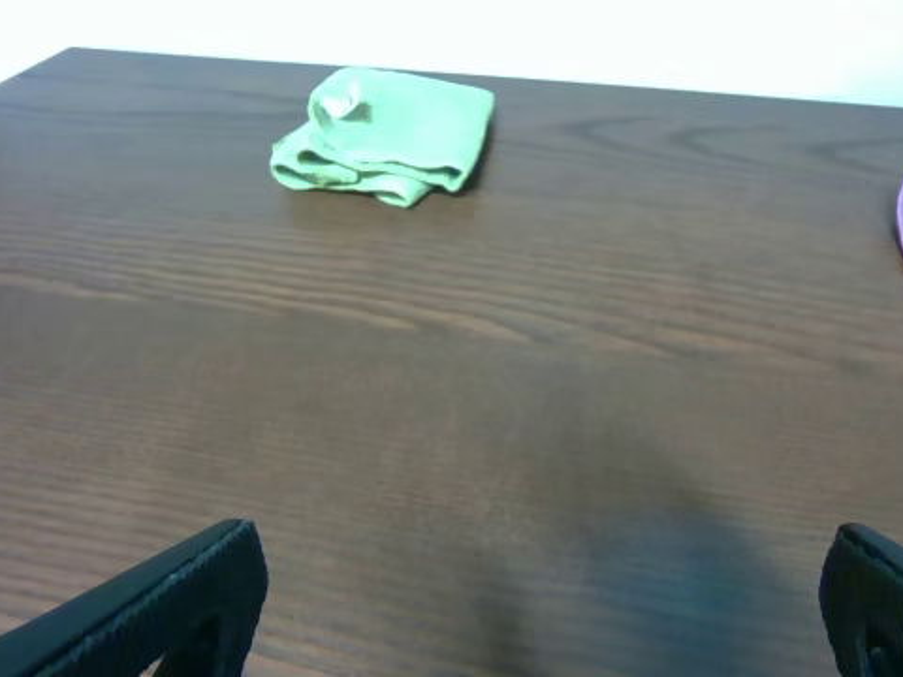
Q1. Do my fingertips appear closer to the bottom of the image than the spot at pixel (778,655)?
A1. no

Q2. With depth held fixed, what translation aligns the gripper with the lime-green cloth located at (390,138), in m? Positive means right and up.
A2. [-0.104, 0.011]

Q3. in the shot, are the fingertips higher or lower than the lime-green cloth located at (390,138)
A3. lower

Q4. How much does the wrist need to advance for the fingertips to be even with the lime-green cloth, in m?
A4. 0.373

